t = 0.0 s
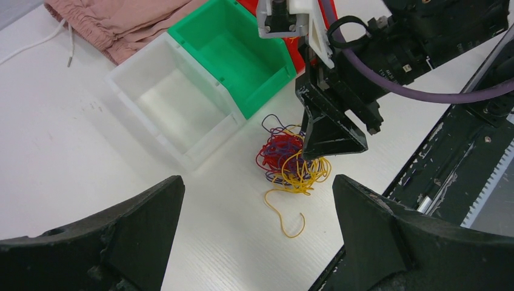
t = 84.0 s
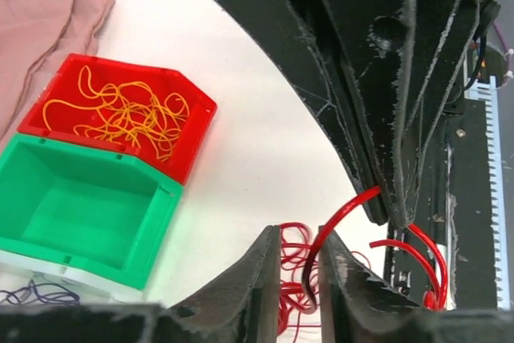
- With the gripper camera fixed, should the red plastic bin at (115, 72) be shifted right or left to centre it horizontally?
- right
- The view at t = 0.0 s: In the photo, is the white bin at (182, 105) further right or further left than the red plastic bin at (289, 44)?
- left
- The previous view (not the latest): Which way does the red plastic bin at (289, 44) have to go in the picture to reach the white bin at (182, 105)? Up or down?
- down
